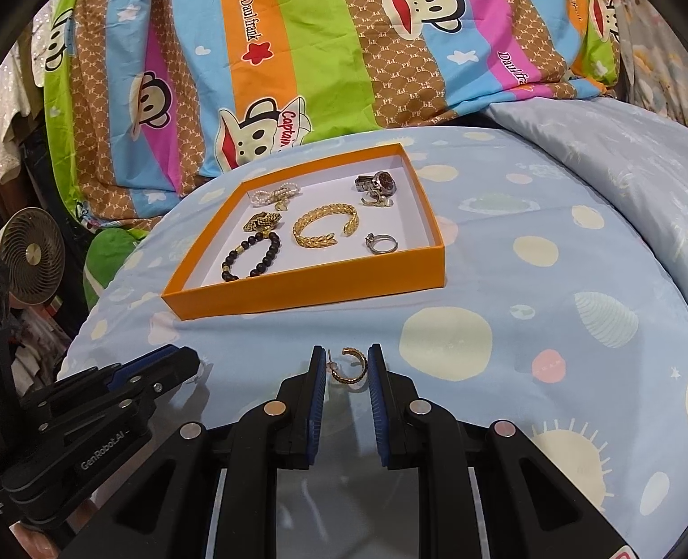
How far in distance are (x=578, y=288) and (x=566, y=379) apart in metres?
0.07

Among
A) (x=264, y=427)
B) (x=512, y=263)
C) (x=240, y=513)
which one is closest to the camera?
(x=240, y=513)

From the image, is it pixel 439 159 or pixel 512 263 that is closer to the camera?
pixel 512 263

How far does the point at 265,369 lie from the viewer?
0.499ft

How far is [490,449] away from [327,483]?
7.6 centimetres

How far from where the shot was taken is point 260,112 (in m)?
0.47

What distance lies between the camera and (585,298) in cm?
12.2

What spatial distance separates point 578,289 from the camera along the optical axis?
0.421 feet

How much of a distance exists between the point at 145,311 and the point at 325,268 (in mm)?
215

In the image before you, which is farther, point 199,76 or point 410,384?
point 199,76

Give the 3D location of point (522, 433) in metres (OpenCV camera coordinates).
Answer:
(0.051, 0.044, 0.058)

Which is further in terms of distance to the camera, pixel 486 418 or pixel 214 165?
pixel 214 165

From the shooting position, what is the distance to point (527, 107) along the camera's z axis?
1.075ft

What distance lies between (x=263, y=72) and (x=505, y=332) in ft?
2.02

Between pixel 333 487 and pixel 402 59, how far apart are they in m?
0.64

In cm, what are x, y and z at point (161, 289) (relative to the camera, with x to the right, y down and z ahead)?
(-20.0, 0.9, 25.6)

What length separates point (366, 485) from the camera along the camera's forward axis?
95mm

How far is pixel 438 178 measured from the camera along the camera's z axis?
0.27m

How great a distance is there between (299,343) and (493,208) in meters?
0.19

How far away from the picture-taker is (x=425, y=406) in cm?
7.6

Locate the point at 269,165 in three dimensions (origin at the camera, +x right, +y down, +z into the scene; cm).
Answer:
(-12.9, -19.6, 43.9)

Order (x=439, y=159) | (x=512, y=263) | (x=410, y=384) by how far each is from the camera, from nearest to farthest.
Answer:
(x=410, y=384)
(x=512, y=263)
(x=439, y=159)

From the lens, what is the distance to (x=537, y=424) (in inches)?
3.50
